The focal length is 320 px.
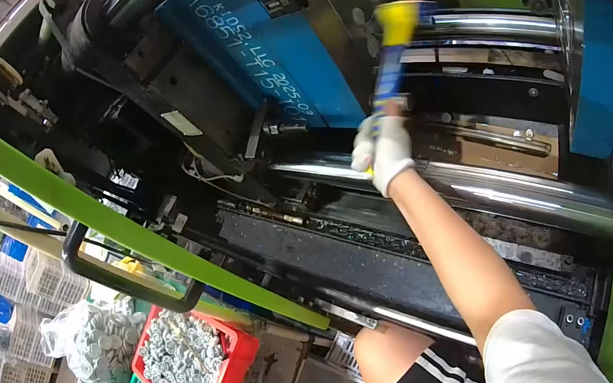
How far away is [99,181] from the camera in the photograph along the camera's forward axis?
1.439 meters

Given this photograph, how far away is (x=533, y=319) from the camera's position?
9.70 inches

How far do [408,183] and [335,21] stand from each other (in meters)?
0.244

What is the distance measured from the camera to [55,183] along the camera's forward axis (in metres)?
0.199

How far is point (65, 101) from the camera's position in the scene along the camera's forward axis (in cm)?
70.7

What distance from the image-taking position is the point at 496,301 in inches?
12.06

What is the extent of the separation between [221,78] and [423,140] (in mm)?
636

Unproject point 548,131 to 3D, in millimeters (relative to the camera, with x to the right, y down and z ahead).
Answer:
(608, -169, 632)

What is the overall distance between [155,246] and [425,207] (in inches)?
11.83

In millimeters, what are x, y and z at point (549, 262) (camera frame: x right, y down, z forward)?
(388, 99, 393)

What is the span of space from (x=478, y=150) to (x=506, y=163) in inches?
3.41

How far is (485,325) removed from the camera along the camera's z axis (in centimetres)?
31.0

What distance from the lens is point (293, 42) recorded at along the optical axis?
411 mm

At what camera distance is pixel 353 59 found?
45.5 centimetres

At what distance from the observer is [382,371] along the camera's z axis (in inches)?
18.48

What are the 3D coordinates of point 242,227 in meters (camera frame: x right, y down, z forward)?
(-0.161, 0.091, 0.801)

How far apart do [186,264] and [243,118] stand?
31.8 cm

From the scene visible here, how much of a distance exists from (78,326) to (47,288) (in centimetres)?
196.0
